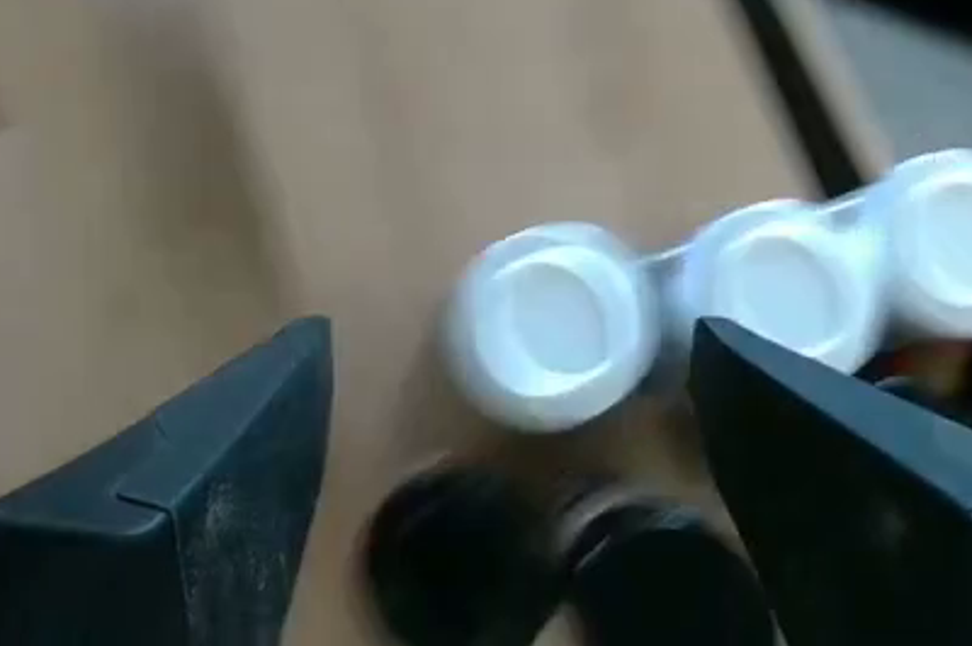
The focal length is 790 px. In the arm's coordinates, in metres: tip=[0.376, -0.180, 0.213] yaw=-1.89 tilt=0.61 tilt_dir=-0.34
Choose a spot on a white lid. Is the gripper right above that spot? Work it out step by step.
White lid: pixel (555, 324)
Going straight down, the gripper lands at: (484, 374)
Error right in the picture ~ 0.016 m
Error up in the picture ~ 0.012 m
Picture right, in the arm's axes = (cos(yaw), sin(yaw)) = (cos(-1.89), sin(-1.89)) = (-0.314, -0.949)
Picture up, in the arm's axes = (-sin(yaw), cos(yaw)) = (0.949, -0.314)
Move = error right * picture right + error up * picture up = 0.016 * (-0.314, -0.949) + 0.012 * (0.949, -0.314) = (0.006, -0.019) m
Goal = tip + move = (0.376, -0.180) + (0.006, -0.019) = (0.382, -0.199) m
Length of the move = sqrt(0.006**2 + (-0.019)**2) = 0.01992 m
Lined up (within 0.02 m)? 0.01992 < 0.02, so yes
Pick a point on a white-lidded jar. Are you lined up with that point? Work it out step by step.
White-lidded jar: pixel (771, 270)
Going straight down, the gripper lands at: (484, 374)
Error right in the picture ~ 0.068 m
Error up in the picture ~ 0.024 m
Picture right, in the arm's axes = (cos(yaw), sin(yaw)) = (cos(-1.89), sin(-1.89)) = (-0.314, -0.949)
Picture up, in the arm's axes = (-sin(yaw), cos(yaw)) = (0.949, -0.314)
Move = error right * picture right + error up * picture up = 0.068 * (-0.314, -0.949) + 0.024 * (0.949, -0.314) = (0.001, -0.072) m
Goal = tip + move = (0.376, -0.180) + (0.001, -0.072) = (0.377, -0.252) m
Length of the move = sqrt(0.001**2 + (-0.072)**2) = 0.072 m
Lined up (within 0.02 m)? 0.072 >= 0.02, so no
